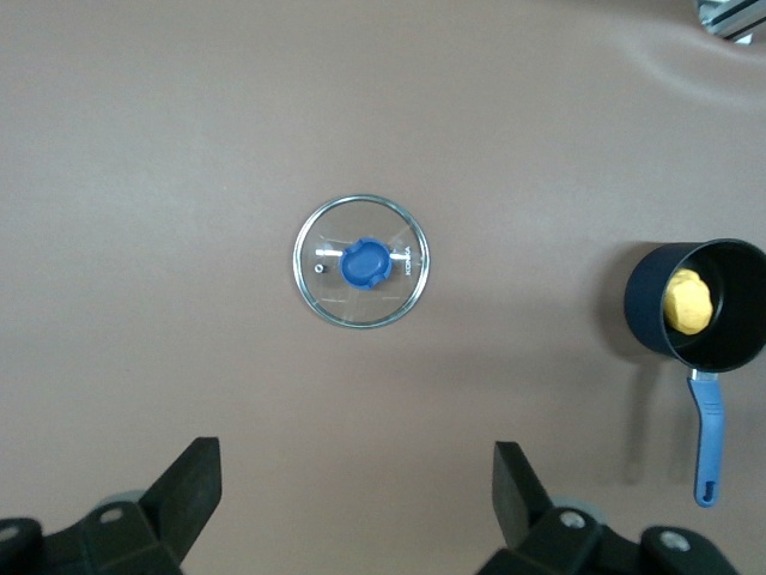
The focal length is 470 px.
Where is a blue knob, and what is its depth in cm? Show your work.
Pixel: (365, 260)
Edge pixels: (345, 278), (388, 248)
Apparent span = √((388 - 345)² + (278 - 248)²) = 52 px
Physical span ≈ 6.2 cm
Depth = focal length · physical span / apparent span = 470 · 6.2 / 52 = 56.0 cm
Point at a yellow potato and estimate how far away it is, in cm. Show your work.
Pixel: (687, 308)
Edge pixels: (684, 333), (694, 272)
Apparent span = √((694 - 684)² + (333 - 272)²) = 62 px
Physical span ≈ 8.3 cm
Depth = focal length · physical span / apparent span = 470 · 8.3 / 62 = 62.9 cm
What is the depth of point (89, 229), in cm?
55.4
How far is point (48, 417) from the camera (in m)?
0.57
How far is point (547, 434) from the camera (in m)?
0.66
